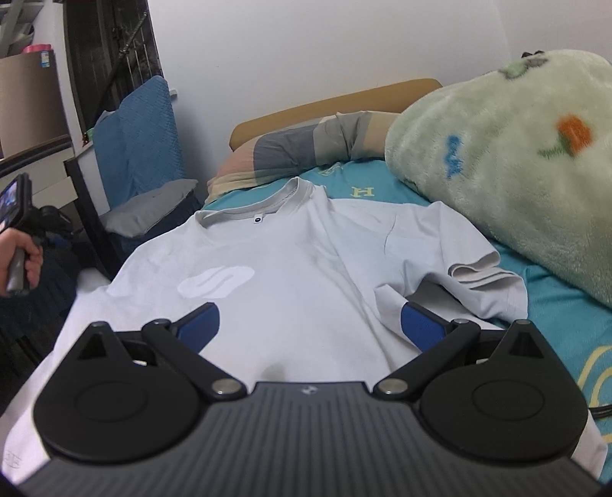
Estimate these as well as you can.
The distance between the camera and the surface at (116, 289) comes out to 361 millimetres.
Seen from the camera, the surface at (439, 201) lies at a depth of 338 millimetres.
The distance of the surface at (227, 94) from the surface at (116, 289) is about 1028 millimetres.
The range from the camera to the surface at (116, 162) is 1182 millimetres.
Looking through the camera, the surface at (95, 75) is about 1207 millimetres away.
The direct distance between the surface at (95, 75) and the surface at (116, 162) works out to 775 millimetres.
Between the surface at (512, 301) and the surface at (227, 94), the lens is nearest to the surface at (512, 301).
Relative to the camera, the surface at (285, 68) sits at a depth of 1009 millimetres.
